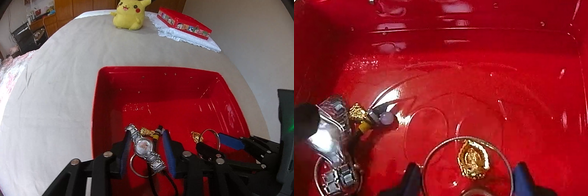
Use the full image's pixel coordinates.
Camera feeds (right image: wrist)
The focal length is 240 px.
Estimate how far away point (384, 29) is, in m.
0.206
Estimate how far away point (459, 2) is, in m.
0.172
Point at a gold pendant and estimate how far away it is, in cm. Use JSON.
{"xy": [473, 158], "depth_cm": 15.3}
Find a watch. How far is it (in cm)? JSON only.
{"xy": [334, 143], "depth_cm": 15.4}
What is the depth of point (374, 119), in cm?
16.6
